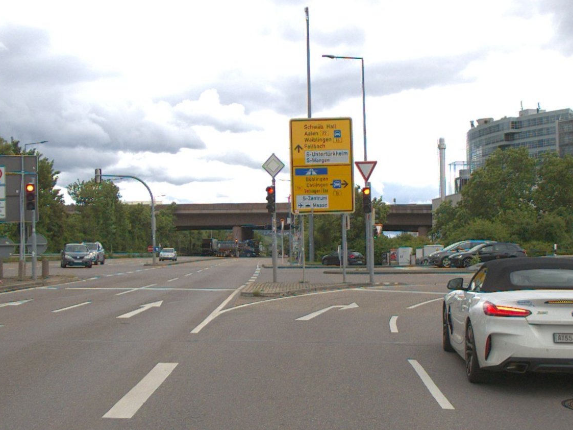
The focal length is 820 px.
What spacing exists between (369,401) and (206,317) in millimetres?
8430

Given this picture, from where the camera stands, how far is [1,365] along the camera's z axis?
9.64 meters

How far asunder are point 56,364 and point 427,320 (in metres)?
7.97

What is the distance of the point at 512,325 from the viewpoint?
317 inches

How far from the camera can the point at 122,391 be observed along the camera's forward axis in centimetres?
812

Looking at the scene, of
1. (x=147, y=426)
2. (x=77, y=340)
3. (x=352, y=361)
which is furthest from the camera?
(x=77, y=340)

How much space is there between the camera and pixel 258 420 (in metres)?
6.96

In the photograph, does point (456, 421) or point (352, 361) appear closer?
point (456, 421)

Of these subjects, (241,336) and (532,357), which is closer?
(532,357)

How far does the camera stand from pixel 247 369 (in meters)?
9.58

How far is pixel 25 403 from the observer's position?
747 cm

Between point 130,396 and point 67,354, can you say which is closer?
point 130,396

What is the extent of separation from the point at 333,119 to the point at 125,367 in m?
21.0

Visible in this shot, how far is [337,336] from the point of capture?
12.9m

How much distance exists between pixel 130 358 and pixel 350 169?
19924 mm

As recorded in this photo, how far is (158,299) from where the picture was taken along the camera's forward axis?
21.4m

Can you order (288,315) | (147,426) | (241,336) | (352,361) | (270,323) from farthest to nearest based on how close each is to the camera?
(288,315)
(270,323)
(241,336)
(352,361)
(147,426)

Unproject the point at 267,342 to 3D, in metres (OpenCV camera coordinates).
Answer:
(-0.28, 1.77, 11.90)

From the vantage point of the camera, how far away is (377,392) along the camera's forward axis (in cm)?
826

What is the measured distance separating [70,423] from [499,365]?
4154 millimetres

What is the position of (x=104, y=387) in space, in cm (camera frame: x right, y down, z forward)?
(-183, 165, 823)

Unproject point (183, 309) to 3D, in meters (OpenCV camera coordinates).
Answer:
(-2.27, 1.98, 18.08)

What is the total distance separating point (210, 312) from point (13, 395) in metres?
9.28
